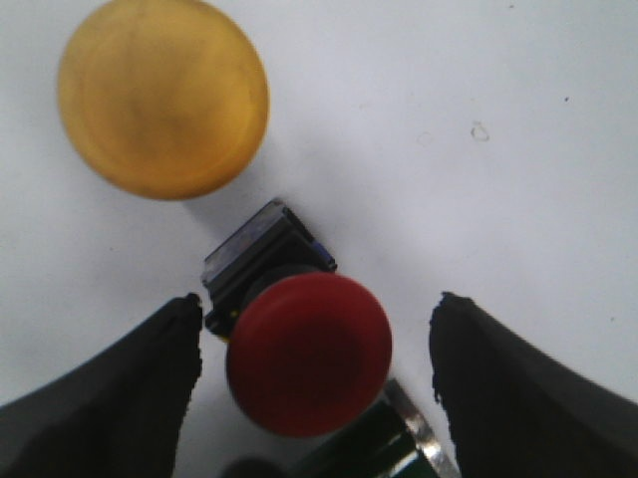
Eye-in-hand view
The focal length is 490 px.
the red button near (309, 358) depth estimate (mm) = 108
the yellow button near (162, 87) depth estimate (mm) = 89
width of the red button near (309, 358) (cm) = 4
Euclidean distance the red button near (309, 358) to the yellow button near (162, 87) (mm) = 63
